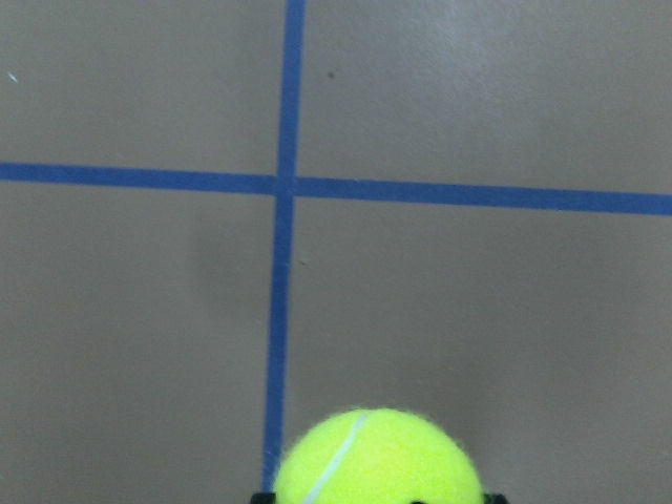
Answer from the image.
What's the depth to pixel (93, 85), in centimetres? 26.4
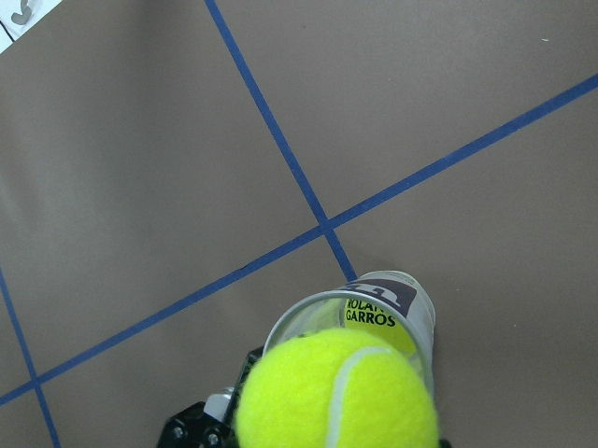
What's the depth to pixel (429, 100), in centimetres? 38.6
